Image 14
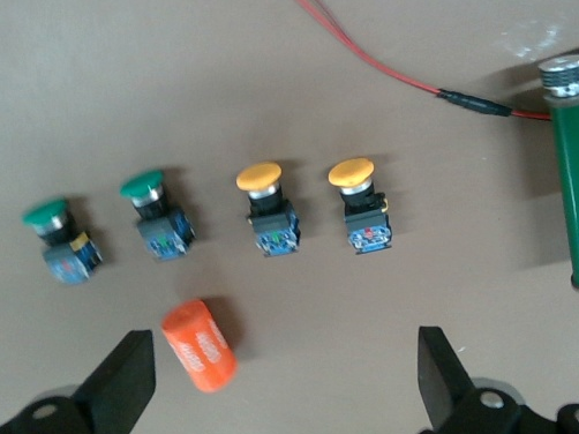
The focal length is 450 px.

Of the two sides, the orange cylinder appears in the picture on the left.
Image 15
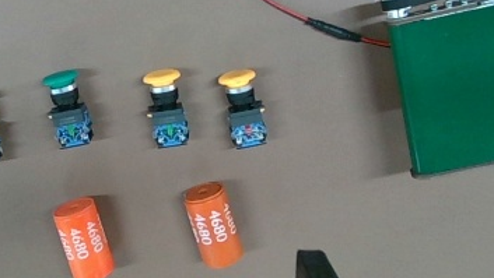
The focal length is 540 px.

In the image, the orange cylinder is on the left.
